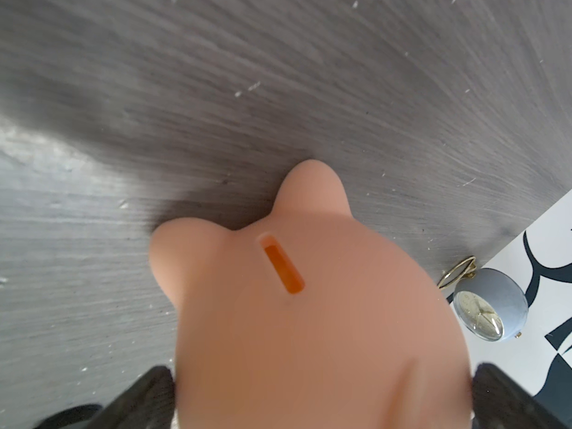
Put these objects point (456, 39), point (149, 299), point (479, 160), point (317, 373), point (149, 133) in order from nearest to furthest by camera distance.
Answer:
point (317, 373) → point (149, 133) → point (456, 39) → point (149, 299) → point (479, 160)

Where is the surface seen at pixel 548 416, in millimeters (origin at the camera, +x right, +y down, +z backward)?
(61, 44, -67)

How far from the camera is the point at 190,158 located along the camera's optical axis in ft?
0.359

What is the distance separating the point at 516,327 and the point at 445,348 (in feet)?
1.296

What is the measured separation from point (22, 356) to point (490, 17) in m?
0.240

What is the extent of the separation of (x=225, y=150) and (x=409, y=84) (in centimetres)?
8.3

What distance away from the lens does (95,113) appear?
0.088 meters

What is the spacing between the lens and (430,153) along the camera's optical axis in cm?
17.5

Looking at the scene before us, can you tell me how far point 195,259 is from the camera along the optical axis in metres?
0.106

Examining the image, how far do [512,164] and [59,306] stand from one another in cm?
31.4

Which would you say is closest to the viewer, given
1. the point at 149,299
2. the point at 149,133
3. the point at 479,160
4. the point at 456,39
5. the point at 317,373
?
the point at 317,373

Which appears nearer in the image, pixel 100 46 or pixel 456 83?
pixel 100 46

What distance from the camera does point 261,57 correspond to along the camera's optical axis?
0.095m

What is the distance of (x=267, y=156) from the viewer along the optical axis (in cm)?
12.4

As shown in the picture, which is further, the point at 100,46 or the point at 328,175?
the point at 328,175

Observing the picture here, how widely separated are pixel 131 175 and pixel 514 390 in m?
0.125

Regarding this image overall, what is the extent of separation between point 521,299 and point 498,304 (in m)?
0.034

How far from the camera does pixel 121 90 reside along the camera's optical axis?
0.282 ft

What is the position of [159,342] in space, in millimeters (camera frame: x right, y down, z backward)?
(-71, 69, -188)

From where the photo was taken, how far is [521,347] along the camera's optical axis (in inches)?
20.53

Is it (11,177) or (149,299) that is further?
(149,299)

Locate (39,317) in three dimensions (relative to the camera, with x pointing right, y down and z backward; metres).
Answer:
(-0.095, 0.038, -0.132)

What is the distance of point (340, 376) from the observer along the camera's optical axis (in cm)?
7.4
